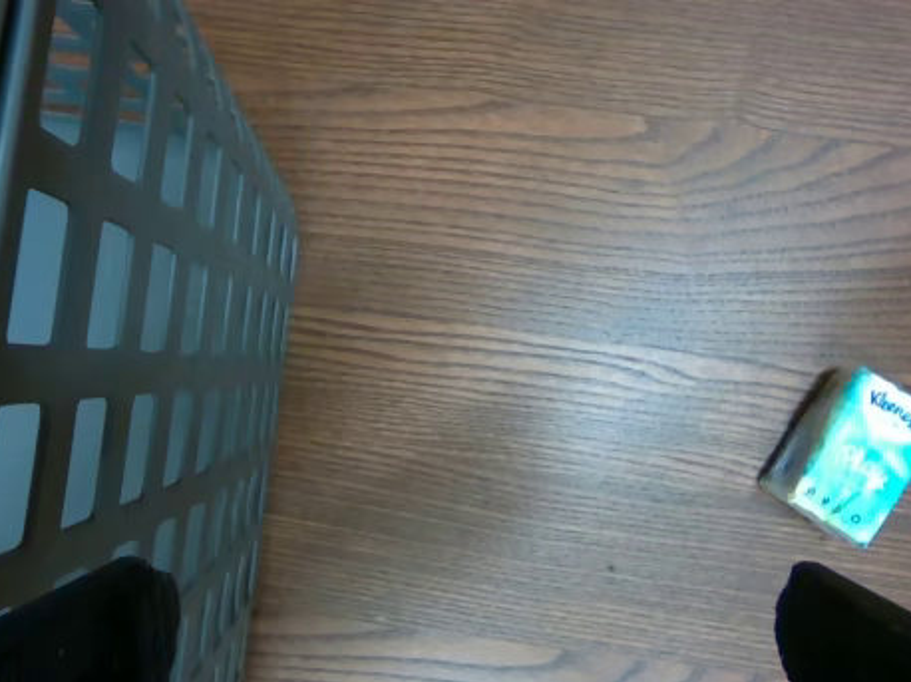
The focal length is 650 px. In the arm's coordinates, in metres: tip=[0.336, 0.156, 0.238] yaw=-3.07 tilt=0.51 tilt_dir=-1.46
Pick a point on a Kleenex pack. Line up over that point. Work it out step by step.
Kleenex pack: pixel (856, 448)
Going straight down, the gripper lands at: (480, 448)
Gap right in the picture ≈ 0.180 m
Gap up in the picture ≈ 0.004 m
Picture right, in the arm's axes = (cos(yaw), sin(yaw)) = (cos(-3.07), sin(-3.07)) = (-0.997, -0.072)
Picture up, in the arm's axes = (-sin(yaw), cos(yaw)) = (0.072, -0.997)
Move = gap right × picture right + gap up × picture up = 0.180 × (-0.997, -0.072) + 0.004 × (0.072, -0.997) = (-0.179, -0.017) m
Target = tip + move = (0.336, 0.156) + (-0.179, -0.017) = (0.157, 0.139) m
Distance to move = √((-0.179)² + (-0.017)²) = 0.180 m
Already lined up (within 0.02 m)? 0.180 ≥ 0.02, so no
